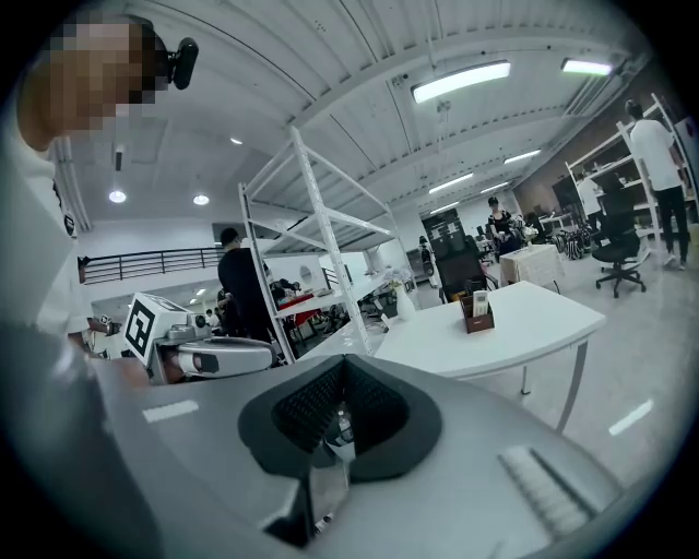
est. distance the surface at column 449, row 298 to the box at column 477, row 316 - 136 centimetres.
the surface at column 327, row 328 vs the box at column 477, row 316 farther - The surface at column 327, row 328.
sensor-to-surface at column 327, row 120 distance - 152 centimetres.
the surface at column 327, row 120–the surface at column 327, row 328 distance - 308 centimetres.
